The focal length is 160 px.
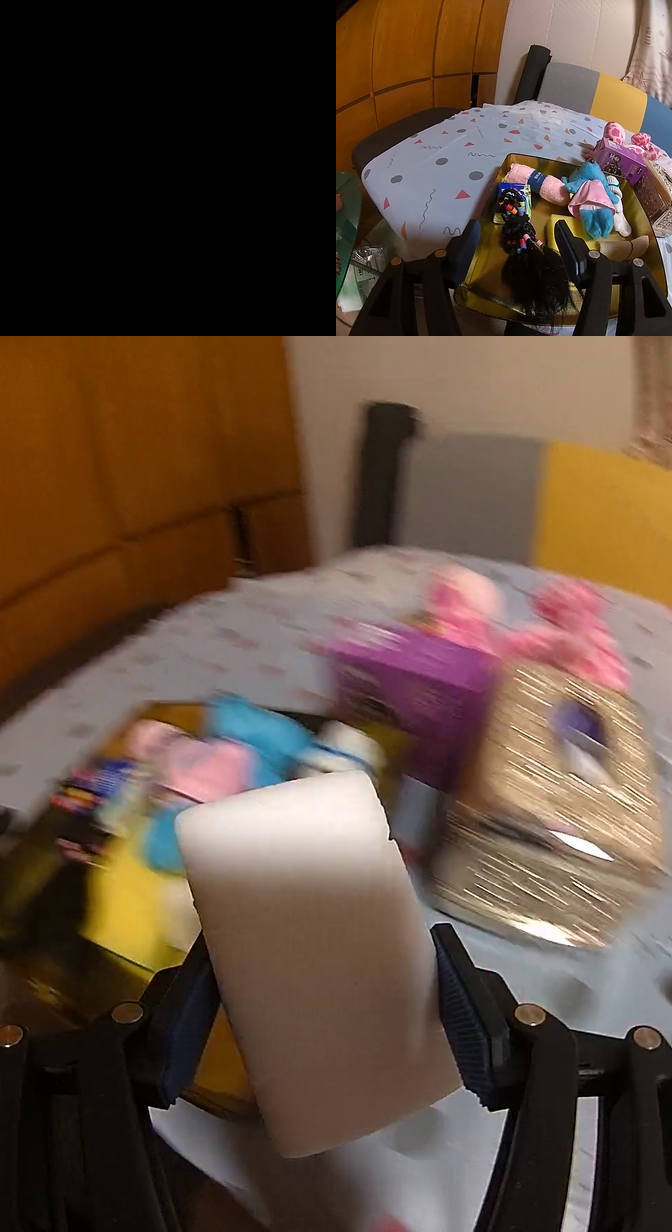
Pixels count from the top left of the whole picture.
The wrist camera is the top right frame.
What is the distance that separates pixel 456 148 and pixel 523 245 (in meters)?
0.322

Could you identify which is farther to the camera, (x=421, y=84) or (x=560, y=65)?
(x=560, y=65)

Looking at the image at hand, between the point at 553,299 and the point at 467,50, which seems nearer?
the point at 553,299

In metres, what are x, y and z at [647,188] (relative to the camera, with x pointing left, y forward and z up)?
(-0.308, 0.234, -0.036)

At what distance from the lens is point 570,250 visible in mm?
74

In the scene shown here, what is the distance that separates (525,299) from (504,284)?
4.5cm

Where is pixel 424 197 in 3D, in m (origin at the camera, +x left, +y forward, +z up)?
(0.147, 0.264, -0.051)

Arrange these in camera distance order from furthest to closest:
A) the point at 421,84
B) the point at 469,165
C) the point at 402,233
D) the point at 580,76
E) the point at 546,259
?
the point at 580,76 > the point at 421,84 > the point at 469,165 > the point at 402,233 > the point at 546,259

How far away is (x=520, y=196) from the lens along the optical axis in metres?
0.196

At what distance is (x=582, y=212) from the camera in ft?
0.633

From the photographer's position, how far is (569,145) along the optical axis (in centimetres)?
47.3

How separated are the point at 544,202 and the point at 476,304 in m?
0.202

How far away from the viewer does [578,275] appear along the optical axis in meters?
0.058

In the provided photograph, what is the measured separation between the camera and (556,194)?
0.809 feet

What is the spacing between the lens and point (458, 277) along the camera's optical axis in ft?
0.210

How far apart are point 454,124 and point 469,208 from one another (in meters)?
0.398

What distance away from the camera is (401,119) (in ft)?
2.043
